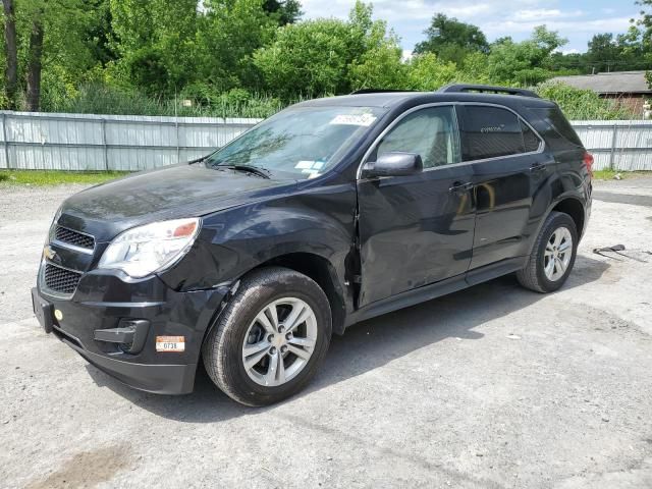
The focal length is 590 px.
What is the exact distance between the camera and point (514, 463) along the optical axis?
117 inches

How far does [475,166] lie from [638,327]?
1.96 metres

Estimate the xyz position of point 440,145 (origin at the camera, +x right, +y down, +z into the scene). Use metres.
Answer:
(0.88, -0.76, 4.48)

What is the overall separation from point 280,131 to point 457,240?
1.61 meters

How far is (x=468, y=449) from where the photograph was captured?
10.1 ft

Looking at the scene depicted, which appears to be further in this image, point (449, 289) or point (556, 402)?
point (449, 289)

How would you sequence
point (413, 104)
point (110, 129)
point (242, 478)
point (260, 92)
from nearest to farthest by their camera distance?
point (242, 478), point (413, 104), point (110, 129), point (260, 92)

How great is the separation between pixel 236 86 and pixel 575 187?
58.6 ft

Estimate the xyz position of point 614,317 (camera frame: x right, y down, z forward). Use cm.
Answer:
(253, 64, 513)

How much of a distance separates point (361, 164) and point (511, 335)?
76.1 inches

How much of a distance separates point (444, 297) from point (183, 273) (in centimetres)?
318

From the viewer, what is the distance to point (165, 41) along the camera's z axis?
22234 mm

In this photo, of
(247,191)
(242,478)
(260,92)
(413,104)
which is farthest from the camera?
(260,92)

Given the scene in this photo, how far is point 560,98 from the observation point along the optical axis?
22047mm

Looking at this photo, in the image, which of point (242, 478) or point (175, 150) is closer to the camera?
point (242, 478)

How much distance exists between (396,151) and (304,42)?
1743 cm

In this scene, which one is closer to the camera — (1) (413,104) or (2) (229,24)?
(1) (413,104)

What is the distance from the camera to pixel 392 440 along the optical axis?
316 centimetres

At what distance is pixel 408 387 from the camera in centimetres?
377

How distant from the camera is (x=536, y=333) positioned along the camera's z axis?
186 inches

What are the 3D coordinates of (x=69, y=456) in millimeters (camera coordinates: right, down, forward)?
(-1308, 1084, 2996)

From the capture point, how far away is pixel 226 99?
19328 millimetres

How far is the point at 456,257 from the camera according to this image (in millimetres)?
4547
